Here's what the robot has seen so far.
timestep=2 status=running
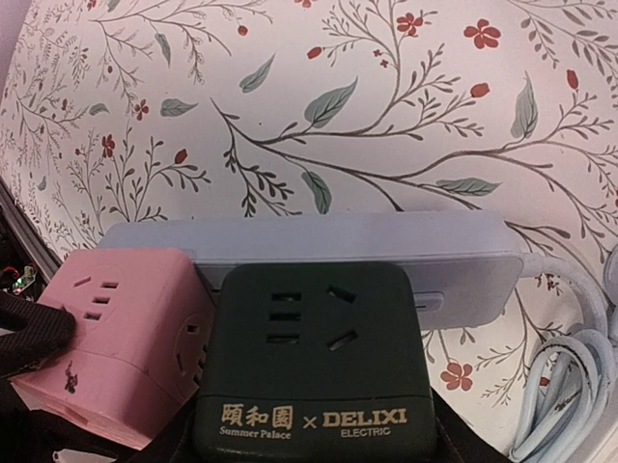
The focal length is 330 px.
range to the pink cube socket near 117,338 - 7.6 centimeters
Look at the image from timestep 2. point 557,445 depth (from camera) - 10.1 centimeters
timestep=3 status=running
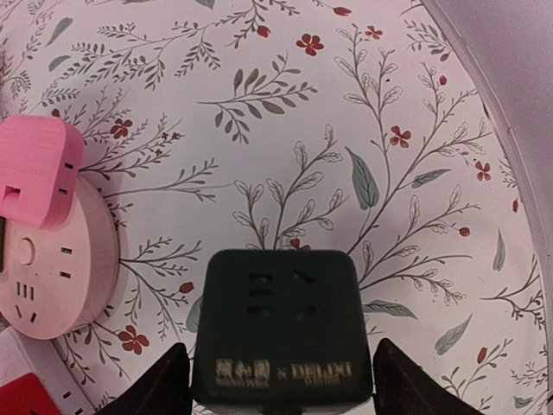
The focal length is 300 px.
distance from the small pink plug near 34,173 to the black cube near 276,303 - 12.8 centimeters
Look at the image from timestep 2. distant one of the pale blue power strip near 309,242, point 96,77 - point 96,77
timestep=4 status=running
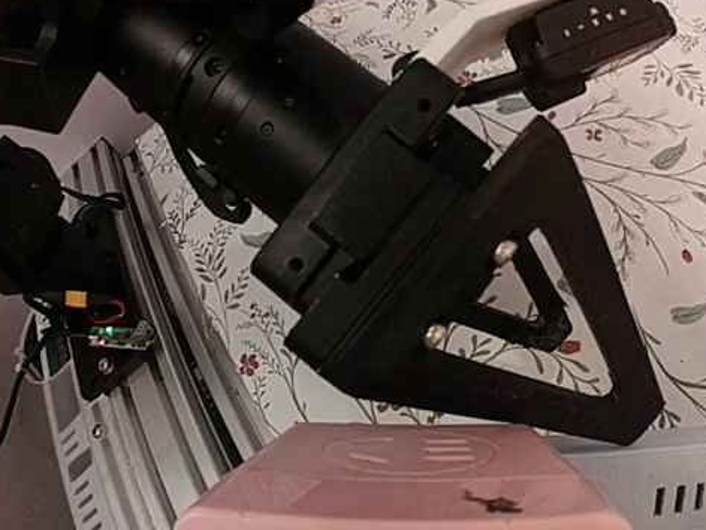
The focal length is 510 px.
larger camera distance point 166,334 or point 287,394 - point 166,334
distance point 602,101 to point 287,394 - 27.4 centimeters
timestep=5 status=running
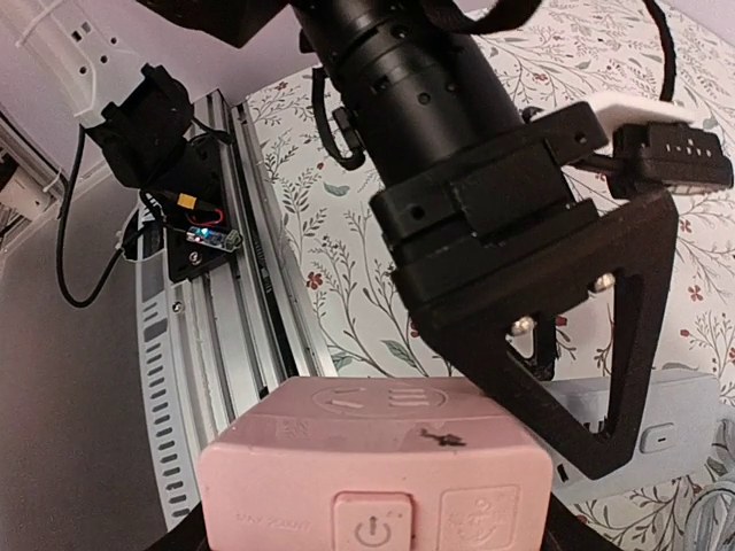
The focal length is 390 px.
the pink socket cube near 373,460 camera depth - 5.4 centimeters
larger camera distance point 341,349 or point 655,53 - point 655,53
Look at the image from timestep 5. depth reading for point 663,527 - 16.0 centimeters
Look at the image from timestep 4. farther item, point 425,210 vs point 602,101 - point 602,101
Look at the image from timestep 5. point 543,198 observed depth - 8.5 centimeters
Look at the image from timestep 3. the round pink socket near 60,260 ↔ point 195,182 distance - 8.5 centimeters
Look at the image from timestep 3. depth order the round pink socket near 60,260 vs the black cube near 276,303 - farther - the round pink socket
